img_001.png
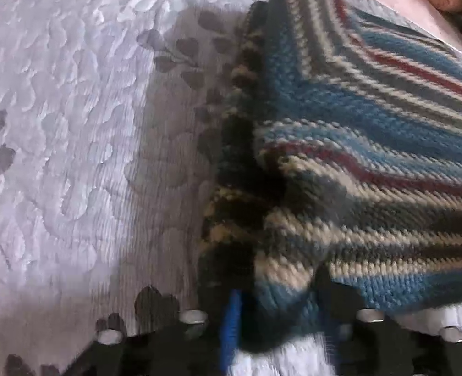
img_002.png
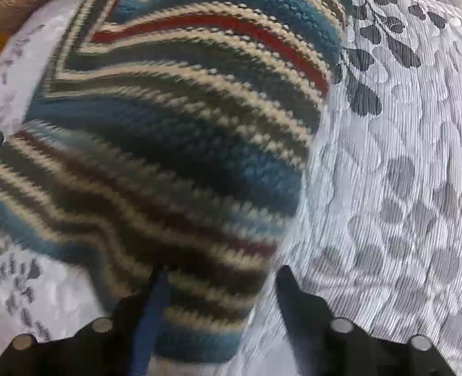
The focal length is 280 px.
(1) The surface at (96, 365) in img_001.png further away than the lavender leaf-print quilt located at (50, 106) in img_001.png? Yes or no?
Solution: no
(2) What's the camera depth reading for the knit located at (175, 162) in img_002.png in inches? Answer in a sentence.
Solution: The camera sees the knit located at (175, 162) in img_002.png at a depth of 4.5 inches.
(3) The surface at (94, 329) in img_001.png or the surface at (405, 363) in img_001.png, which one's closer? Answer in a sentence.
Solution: Out of the surface at (405, 363) in img_001.png and the surface at (94, 329) in img_001.png, closest to the camera is the surface at (405, 363) in img_001.png.
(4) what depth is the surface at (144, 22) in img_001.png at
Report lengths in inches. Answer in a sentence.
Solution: The surface at (144, 22) in img_001.png lies at roughly 8.4 inches from the camera.
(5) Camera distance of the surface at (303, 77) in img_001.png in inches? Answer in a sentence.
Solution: Along the camera's viewing axis, the surface at (303, 77) in img_001.png is 5.1 inches out.
